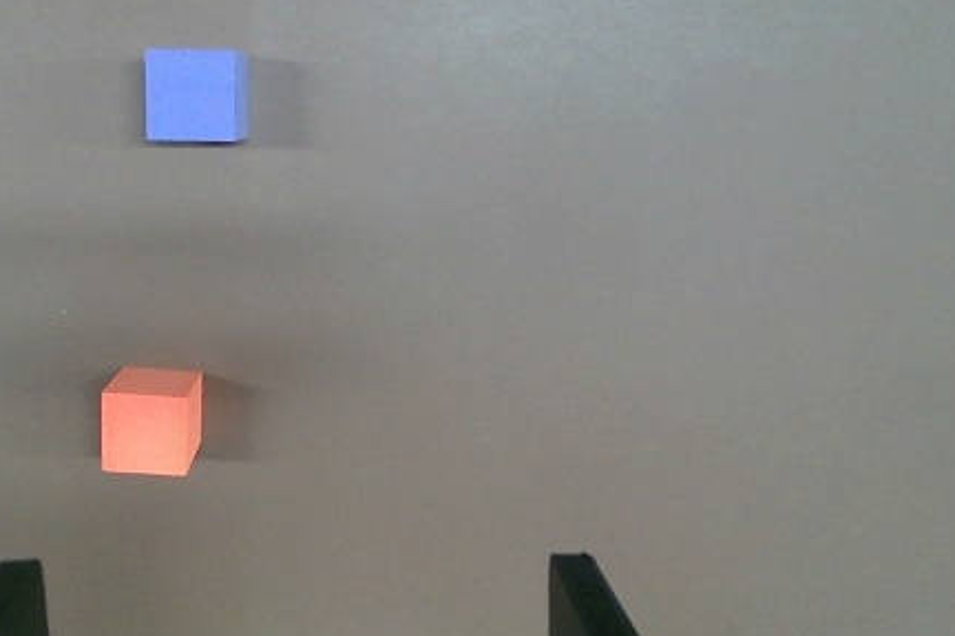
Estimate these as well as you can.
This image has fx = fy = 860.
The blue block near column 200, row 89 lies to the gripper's left.
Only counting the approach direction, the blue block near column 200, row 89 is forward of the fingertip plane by 16 inches.
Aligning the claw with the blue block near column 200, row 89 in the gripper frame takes 3 inches left and 5 inches up.
